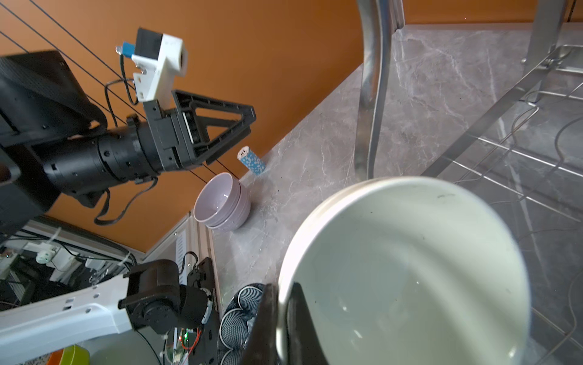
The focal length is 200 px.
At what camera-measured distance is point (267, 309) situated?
0.076 m

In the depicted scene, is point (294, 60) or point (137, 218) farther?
point (137, 218)

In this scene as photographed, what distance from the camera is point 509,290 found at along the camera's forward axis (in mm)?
91

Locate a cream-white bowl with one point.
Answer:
[410, 268]

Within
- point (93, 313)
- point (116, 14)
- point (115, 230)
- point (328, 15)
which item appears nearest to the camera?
point (93, 313)

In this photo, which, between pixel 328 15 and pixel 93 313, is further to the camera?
pixel 328 15

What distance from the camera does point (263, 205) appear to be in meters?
0.474

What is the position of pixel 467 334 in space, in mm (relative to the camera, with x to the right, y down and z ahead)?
(97, 77, 108)

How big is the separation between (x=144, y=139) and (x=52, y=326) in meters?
0.265

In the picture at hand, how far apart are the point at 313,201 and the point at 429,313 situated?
0.282 m

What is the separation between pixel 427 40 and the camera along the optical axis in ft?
1.532

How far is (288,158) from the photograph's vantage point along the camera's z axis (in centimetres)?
51.5

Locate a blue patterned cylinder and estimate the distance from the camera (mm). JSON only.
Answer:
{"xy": [253, 159], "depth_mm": 518}

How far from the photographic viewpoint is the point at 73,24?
364 mm

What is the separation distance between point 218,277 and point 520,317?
1.457ft

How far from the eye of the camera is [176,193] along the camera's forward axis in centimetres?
59.8

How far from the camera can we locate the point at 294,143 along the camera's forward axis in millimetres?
534

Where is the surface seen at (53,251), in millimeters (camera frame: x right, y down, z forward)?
(-956, 282, 845)

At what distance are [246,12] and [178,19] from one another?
0.144 meters
